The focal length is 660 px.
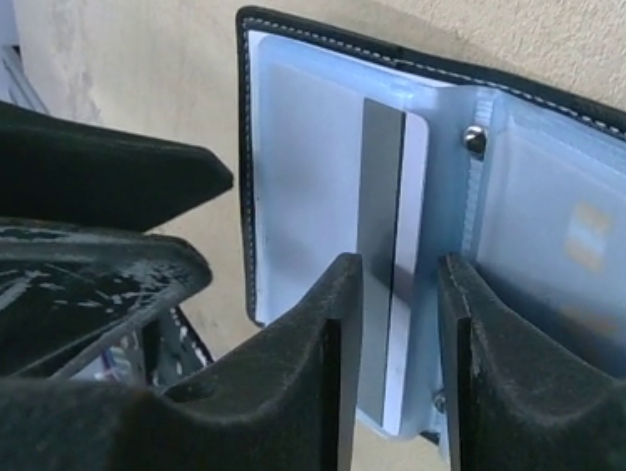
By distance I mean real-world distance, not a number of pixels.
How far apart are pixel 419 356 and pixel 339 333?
0.222 ft

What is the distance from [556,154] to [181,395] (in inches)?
3.00

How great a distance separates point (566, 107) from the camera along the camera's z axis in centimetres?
11.4

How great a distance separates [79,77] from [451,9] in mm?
366

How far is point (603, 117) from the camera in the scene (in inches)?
4.26

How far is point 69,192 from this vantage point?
17.8 centimetres

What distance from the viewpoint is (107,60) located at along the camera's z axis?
14.95 inches

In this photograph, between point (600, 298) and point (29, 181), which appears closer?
point (600, 298)

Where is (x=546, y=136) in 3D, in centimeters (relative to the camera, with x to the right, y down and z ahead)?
(4.3, -1.8, 11.5)

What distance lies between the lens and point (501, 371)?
79 millimetres

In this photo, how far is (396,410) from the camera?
0.550 ft

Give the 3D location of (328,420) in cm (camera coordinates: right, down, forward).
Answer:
(0.2, 2.3, 8.4)

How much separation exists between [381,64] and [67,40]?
0.364 meters

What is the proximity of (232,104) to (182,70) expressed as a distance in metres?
0.050

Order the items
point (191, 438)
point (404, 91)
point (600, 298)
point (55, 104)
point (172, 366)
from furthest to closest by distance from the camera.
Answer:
1. point (55, 104)
2. point (172, 366)
3. point (404, 91)
4. point (600, 298)
5. point (191, 438)

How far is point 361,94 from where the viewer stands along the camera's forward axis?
5.65 inches

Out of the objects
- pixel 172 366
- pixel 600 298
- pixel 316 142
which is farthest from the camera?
pixel 172 366

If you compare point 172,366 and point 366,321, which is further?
point 172,366

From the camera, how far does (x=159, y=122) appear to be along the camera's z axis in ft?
1.069

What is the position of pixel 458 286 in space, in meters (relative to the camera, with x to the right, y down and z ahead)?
(0.026, 0.009, 0.118)

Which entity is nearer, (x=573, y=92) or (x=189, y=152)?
(x=573, y=92)

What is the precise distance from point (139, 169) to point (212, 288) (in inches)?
5.93

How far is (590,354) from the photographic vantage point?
116 millimetres
